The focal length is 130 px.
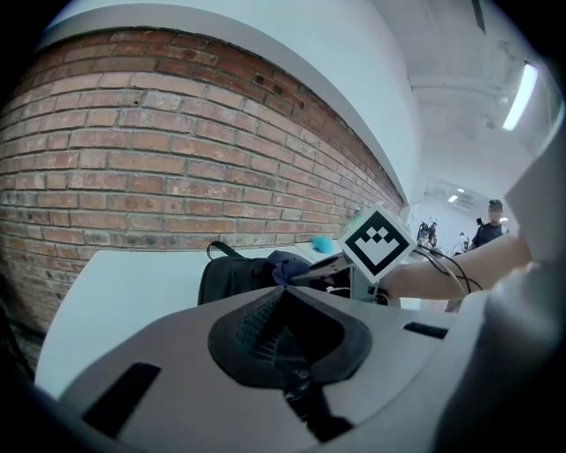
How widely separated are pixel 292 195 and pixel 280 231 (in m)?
0.170

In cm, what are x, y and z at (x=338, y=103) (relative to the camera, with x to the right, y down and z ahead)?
(22.9, -49.2, 41.6)

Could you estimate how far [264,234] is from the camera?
1.830 ft

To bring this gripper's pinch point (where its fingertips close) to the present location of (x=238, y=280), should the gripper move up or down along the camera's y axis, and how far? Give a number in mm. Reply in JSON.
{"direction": "down", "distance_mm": 47}

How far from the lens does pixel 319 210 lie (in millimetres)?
702

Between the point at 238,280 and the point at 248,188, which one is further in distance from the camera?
the point at 248,188

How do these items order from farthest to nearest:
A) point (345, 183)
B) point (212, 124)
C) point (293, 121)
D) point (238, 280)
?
point (345, 183), point (293, 121), point (212, 124), point (238, 280)

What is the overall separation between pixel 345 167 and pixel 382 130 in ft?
1.058

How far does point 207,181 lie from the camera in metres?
0.367

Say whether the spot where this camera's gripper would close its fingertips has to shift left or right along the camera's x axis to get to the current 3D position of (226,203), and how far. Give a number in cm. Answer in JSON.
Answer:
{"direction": "left", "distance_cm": 19.5}

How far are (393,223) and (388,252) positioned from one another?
3.1 cm

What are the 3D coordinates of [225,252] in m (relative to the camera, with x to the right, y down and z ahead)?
(-0.207, 0.107, 0.452)

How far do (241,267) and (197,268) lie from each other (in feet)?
0.668

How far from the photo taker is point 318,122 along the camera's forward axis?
19.92 inches

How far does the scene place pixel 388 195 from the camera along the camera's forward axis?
1389 millimetres

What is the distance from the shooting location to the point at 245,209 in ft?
1.540

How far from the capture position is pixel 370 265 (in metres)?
0.124

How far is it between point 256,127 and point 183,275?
0.504 m

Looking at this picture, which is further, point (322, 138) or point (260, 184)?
point (322, 138)

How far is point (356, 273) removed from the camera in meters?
0.135

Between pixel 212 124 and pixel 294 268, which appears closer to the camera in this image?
pixel 294 268

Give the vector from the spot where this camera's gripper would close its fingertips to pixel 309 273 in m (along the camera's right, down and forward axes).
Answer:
(0.033, 0.026, 0.089)

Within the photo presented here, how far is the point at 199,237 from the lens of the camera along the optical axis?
0.408 meters

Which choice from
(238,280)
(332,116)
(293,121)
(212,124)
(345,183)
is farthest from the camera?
(345,183)

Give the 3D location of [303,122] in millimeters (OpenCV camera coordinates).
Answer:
(87, -415, 469)

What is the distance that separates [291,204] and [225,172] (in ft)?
0.993

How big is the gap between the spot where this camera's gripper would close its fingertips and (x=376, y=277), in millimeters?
93
